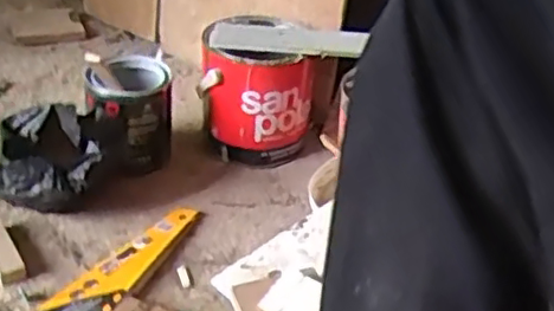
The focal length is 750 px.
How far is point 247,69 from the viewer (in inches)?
36.46

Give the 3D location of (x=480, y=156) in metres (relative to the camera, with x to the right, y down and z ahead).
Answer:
(0.114, 0.001, 0.415)

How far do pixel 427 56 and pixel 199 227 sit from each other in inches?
21.27

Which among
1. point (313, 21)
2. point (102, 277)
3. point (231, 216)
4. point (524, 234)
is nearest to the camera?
point (524, 234)

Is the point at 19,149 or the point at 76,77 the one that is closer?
the point at 19,149

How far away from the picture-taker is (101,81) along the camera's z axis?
0.91 metres

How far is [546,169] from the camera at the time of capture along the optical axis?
16.23 inches

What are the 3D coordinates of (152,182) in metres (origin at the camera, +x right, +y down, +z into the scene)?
(-0.155, 0.034, 0.941)

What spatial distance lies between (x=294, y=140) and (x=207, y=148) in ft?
0.39

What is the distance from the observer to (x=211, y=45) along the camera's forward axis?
971 millimetres

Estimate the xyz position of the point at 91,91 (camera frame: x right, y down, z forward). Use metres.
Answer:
(-0.223, -0.077, 0.917)

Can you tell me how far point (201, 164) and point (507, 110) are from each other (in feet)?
2.08

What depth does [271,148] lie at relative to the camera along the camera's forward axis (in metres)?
1.01

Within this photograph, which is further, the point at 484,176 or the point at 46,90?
the point at 46,90

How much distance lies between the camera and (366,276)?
0.48 meters

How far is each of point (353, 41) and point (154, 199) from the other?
12.98 inches

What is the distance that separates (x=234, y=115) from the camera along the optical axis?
3.210 ft

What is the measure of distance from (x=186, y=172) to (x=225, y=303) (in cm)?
22.9

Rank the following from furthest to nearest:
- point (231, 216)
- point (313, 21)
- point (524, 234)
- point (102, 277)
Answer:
point (313, 21) > point (231, 216) > point (102, 277) > point (524, 234)

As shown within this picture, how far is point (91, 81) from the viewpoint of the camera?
3.003ft

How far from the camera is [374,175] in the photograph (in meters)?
0.48

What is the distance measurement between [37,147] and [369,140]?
0.52 meters

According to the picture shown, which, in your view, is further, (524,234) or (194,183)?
(194,183)
